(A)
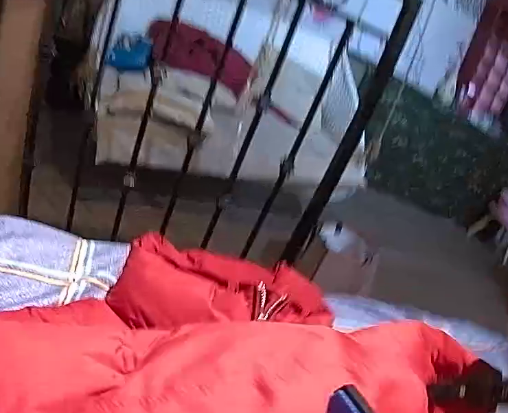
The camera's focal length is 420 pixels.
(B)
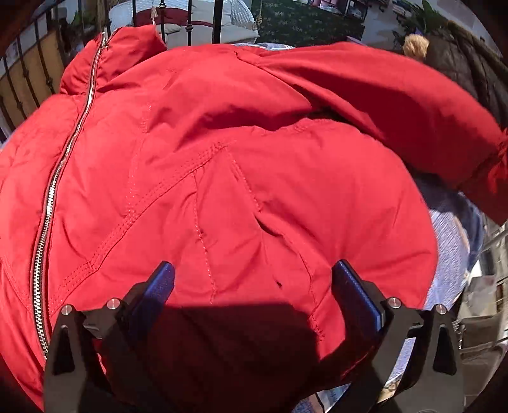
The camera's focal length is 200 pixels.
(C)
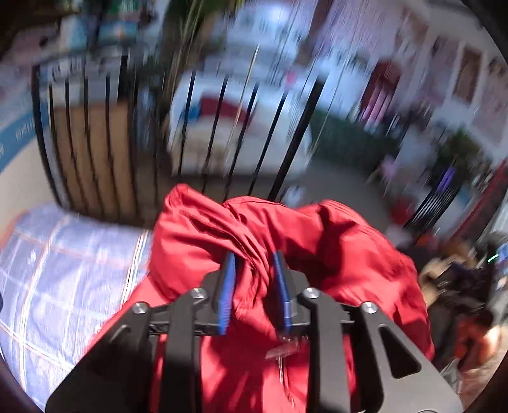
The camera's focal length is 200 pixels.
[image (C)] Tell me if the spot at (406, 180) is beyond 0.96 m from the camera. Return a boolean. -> true
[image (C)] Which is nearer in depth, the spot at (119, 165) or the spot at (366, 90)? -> the spot at (119, 165)
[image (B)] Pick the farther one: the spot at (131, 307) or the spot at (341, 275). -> the spot at (341, 275)
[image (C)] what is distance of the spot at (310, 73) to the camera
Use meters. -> 2.00 m
